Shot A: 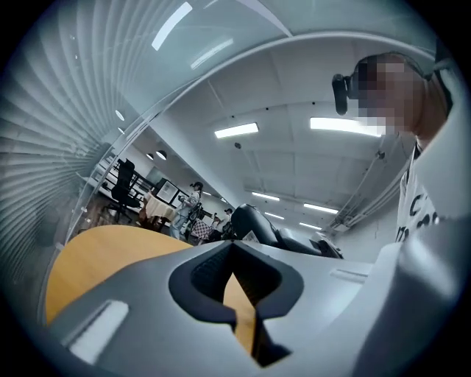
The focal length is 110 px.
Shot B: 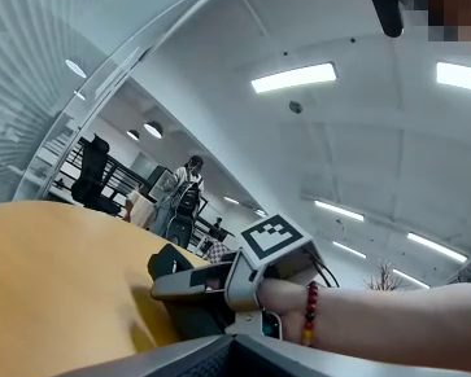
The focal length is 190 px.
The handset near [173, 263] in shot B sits 0.25 meters from the camera.
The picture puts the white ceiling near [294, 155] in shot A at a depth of 3.07 meters.
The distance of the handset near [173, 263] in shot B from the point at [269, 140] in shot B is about 4.78 meters.
